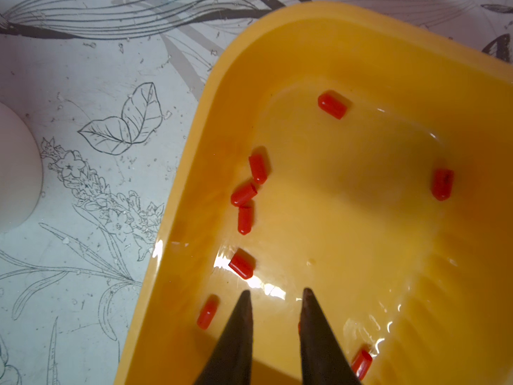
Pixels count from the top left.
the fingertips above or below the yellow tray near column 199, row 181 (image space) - Below.
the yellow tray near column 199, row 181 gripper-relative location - 4 centimetres to the left, 3 centimetres up and 4 centimetres forward.
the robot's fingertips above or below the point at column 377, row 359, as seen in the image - Above.
